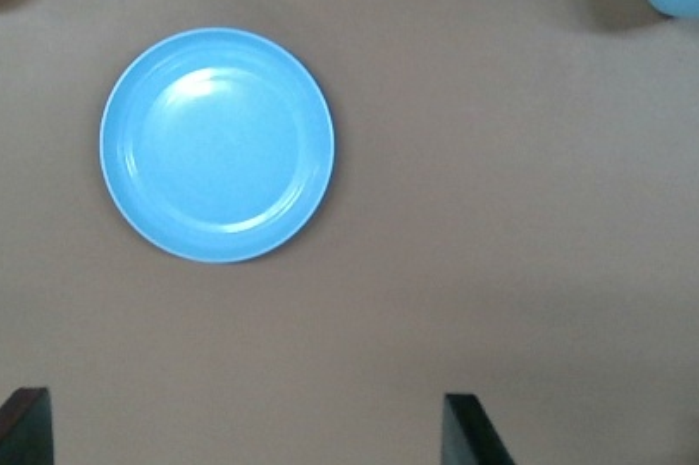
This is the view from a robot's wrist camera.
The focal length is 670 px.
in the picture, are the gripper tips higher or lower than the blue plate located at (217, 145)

lower

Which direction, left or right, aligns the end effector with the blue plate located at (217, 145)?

left

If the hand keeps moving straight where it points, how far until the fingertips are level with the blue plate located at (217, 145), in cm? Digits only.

42.1

